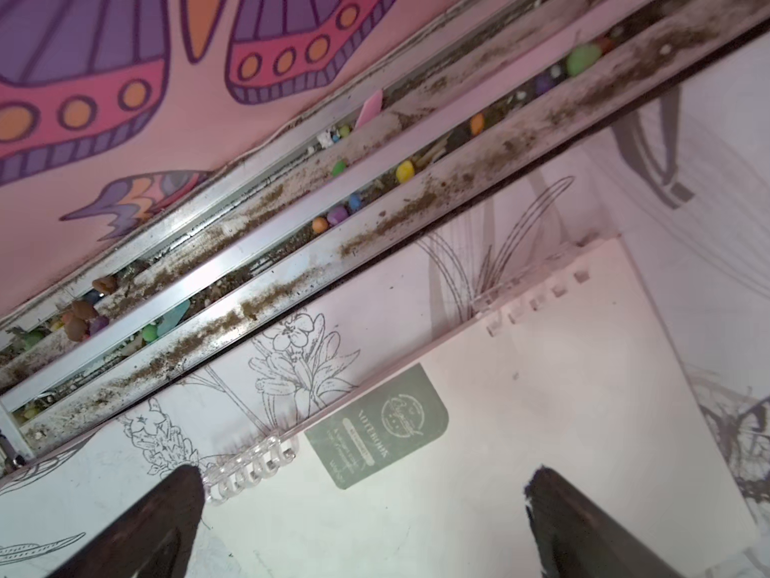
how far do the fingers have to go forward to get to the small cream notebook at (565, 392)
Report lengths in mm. approximately 47 millimetres
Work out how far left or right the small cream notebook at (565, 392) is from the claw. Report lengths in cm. right by 8.3 centimetres
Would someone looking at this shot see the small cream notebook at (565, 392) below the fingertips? no
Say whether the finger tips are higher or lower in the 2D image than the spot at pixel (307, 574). higher
